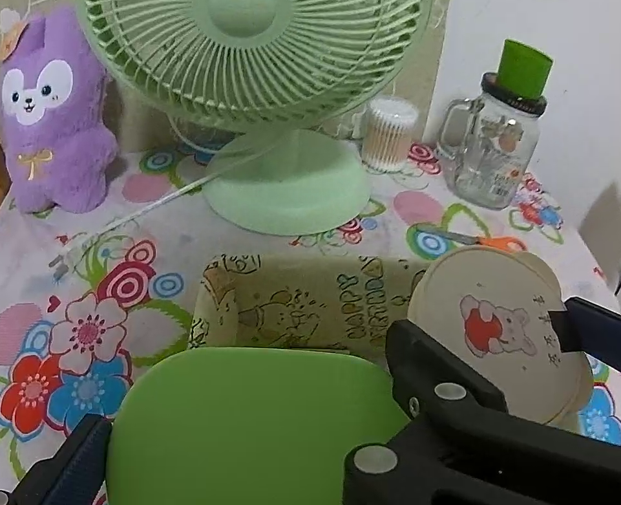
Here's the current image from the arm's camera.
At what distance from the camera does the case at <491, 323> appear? Seen from the camera, the case at <491, 323> lies at a depth of 13 cm.
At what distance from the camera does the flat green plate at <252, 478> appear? Seen from the camera, the flat green plate at <252, 478> lies at a depth of 9 cm.
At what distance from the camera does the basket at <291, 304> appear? Seen from the camera, the basket at <291, 304> lies at a depth of 23 cm.
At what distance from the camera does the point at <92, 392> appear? Seen from the camera, the point at <92, 392> lies at a depth of 24 cm.
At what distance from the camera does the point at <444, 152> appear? Seen from the camera, the point at <444, 152> lies at a depth of 46 cm.
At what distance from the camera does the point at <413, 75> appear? Seen from the camera, the point at <413, 75> lies at a depth of 45 cm.
